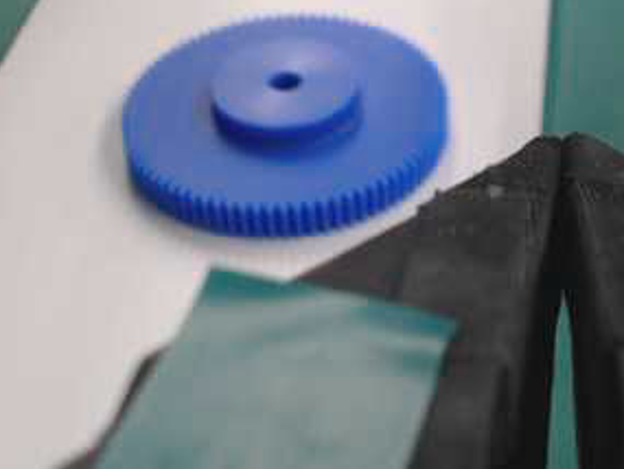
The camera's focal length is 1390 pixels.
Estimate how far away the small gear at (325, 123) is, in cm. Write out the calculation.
Physical size: about 11.5 cm
Edge pixels: (123, 135), (444, 117)
Size in pixels = sqrt((444 - 123)^2 + (135 - 117)^2) = 322 px
Depth = focal length * physical size / size in pixels = 1390 * 11.5 / 322 = 49.6 cm
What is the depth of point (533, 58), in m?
0.563
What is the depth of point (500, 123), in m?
0.529
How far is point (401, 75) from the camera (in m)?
0.529
